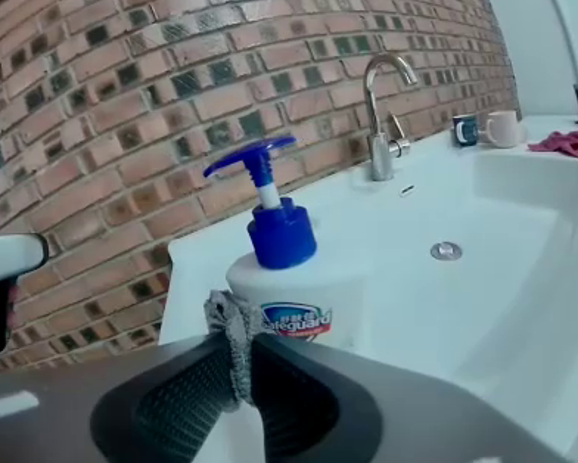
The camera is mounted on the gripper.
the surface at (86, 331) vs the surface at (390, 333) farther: the surface at (86, 331)
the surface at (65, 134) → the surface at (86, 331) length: 46.9 centimetres
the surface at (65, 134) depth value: 28.0 centimetres
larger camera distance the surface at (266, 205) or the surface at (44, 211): the surface at (44, 211)
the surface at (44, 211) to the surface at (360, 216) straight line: 65.6 centimetres
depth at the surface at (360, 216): 43.1 centimetres
